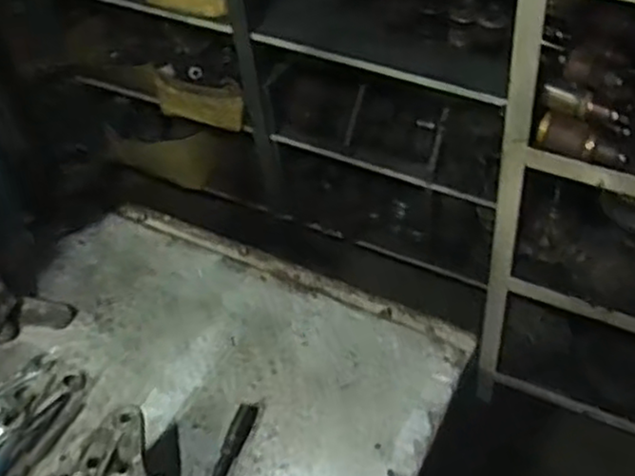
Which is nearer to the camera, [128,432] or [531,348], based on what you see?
[128,432]

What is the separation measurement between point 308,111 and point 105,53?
1.975 feet

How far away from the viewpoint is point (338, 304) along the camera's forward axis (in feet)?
2.695

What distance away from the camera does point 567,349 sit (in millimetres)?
1528

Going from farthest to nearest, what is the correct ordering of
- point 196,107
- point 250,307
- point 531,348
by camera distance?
point 196,107, point 531,348, point 250,307

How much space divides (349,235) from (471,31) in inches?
27.18

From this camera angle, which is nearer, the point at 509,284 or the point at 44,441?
the point at 44,441

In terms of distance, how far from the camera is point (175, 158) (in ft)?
6.793

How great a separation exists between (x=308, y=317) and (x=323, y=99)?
940mm

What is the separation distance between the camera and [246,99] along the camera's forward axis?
1698 mm

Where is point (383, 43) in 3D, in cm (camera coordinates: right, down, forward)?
(14.5, -42.8, 154.1)

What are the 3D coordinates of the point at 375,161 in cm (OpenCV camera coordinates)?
(13.9, -18.2, 168.2)

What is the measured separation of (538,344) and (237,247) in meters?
0.879

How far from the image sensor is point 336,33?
62.36 inches

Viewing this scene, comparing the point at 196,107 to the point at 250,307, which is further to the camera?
the point at 196,107

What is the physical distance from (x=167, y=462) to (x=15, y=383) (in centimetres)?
18.9

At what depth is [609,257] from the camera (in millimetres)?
1195

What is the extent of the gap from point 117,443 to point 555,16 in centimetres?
93.7

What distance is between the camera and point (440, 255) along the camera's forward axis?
5.979 ft

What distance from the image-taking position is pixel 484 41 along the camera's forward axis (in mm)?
1379

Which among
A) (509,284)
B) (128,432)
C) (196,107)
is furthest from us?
(196,107)

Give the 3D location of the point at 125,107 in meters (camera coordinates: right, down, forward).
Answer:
(-0.519, -0.359, 2.004)

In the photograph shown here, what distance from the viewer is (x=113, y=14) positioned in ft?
6.011
